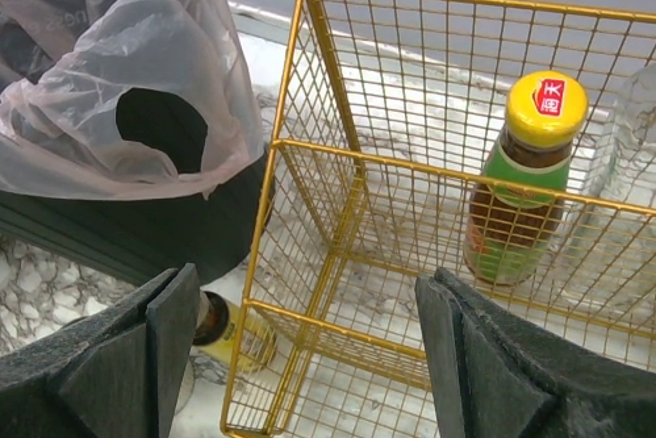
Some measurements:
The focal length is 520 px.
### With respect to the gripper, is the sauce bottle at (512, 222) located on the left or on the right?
Right.

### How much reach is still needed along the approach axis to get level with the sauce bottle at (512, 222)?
9.5 cm.

